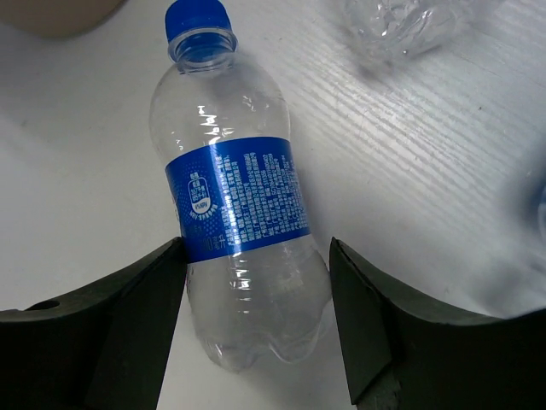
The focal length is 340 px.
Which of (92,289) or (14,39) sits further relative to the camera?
(14,39)

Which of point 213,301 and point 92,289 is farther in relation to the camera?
point 213,301

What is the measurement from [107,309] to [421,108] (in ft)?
0.54

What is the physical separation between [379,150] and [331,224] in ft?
0.15

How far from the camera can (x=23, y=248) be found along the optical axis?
0.821 ft

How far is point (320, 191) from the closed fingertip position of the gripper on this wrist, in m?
0.06

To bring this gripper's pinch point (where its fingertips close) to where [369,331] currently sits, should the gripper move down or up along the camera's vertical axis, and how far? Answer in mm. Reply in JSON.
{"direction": "down", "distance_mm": 17}

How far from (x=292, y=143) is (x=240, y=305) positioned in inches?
3.81

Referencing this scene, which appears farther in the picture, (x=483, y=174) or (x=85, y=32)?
(x=85, y=32)

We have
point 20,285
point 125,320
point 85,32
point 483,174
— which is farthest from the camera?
point 20,285

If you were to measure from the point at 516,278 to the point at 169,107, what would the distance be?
182 mm

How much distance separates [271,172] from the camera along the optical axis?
134mm

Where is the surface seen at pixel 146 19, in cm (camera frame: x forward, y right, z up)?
(20.6, -7.9, 11.9)

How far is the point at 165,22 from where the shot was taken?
0.482ft

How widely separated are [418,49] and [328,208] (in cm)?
9.2

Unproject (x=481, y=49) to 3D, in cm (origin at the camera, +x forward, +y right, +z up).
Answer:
(15.9, 10.0, 7.7)

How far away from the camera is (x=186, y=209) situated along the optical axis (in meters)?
0.14

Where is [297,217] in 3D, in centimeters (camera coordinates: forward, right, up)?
(13.8, 1.0, -0.3)

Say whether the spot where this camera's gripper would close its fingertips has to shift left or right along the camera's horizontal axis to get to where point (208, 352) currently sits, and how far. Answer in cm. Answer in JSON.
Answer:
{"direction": "left", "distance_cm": 2.1}

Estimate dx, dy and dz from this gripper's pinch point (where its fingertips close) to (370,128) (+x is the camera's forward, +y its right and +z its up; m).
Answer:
(0.026, 0.058, 0.060)

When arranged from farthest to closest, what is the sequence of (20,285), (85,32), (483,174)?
1. (20,285)
2. (85,32)
3. (483,174)

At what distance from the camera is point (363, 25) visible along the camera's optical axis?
6.76 inches

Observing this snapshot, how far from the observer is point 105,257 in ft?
0.76

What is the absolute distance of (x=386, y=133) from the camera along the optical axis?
0.571ft

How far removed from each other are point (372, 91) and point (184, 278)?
132 millimetres

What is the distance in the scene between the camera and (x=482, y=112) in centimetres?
16.1

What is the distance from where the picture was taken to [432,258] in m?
0.17
